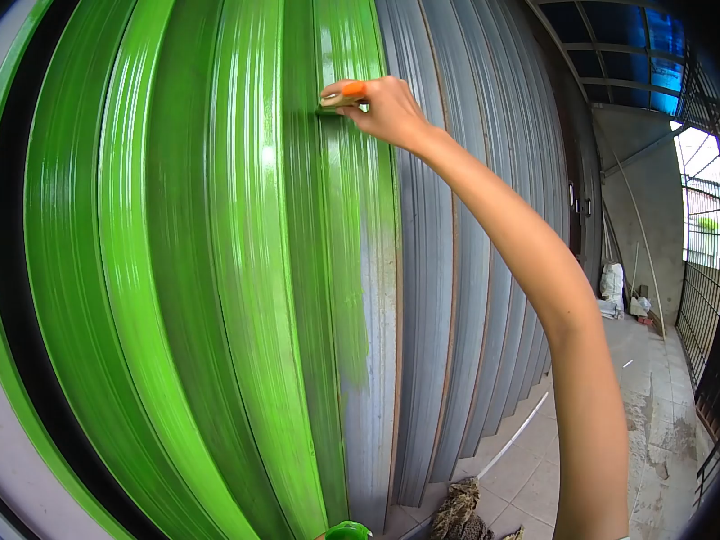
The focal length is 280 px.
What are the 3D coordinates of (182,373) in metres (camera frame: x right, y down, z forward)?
(-0.199, 0.117, 0.250)

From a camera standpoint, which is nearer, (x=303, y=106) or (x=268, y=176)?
(x=268, y=176)

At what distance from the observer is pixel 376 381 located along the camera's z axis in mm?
453

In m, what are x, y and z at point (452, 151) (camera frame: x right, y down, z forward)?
(0.093, -0.117, 0.247)

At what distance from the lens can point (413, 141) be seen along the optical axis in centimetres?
26.2

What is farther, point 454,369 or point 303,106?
point 454,369

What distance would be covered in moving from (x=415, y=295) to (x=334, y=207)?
24.2 centimetres

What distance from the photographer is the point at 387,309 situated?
17.02 inches

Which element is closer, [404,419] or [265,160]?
[265,160]

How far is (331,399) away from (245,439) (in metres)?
0.163

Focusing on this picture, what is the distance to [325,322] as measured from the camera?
16.26 inches

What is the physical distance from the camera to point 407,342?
0.552 meters

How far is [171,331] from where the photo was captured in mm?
242

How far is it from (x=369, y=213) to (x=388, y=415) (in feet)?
1.194

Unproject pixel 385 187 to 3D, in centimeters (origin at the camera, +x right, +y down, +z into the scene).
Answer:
(4.0, -12.3, 40.1)

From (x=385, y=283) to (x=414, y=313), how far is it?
0.148 metres

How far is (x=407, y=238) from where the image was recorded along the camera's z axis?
520 mm

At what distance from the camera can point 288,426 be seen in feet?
1.161

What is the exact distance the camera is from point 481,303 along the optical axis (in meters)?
0.627

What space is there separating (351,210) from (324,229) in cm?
4.8

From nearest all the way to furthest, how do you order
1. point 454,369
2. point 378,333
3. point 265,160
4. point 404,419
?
point 265,160
point 378,333
point 404,419
point 454,369

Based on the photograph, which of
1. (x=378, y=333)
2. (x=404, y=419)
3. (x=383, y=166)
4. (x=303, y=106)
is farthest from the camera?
(x=404, y=419)

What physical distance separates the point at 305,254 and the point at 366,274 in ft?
0.356
